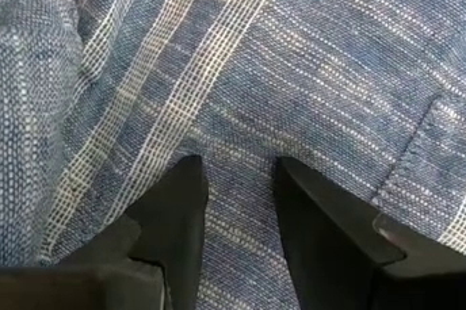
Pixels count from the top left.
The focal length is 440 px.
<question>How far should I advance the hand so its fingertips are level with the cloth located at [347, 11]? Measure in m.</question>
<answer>0.015m</answer>
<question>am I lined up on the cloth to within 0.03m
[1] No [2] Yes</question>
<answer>1</answer>
